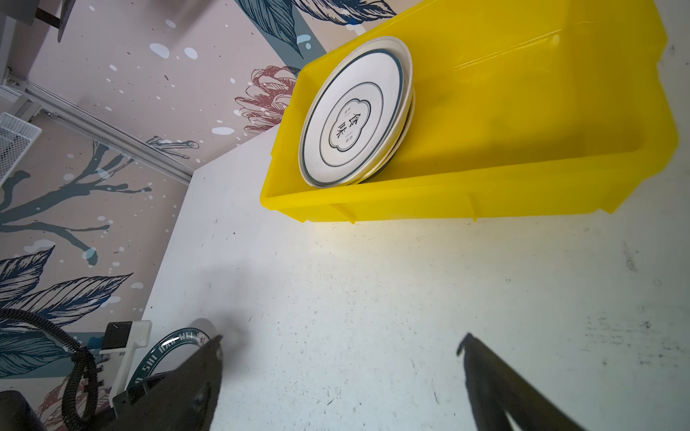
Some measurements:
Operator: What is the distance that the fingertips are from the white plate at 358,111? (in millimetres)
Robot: I estimate 295 mm.
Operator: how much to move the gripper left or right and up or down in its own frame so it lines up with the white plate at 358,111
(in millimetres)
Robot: Move the gripper 23 mm right and 53 mm up.
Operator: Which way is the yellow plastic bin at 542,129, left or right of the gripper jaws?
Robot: For the yellow plastic bin at 542,129, it's right.
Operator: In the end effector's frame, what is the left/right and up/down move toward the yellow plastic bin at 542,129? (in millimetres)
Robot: It's 212 mm right and 45 mm up.
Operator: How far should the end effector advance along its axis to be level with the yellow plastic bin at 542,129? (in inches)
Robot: 7.9 in in the pointing direction.
